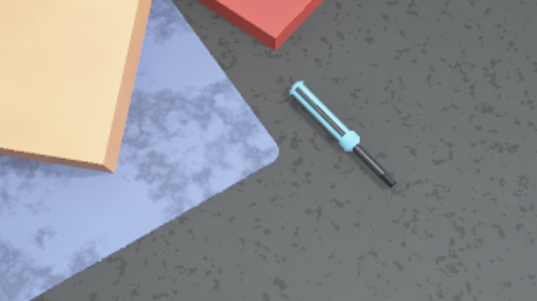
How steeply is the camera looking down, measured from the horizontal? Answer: 62 degrees
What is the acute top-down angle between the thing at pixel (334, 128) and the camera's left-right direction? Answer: 50 degrees
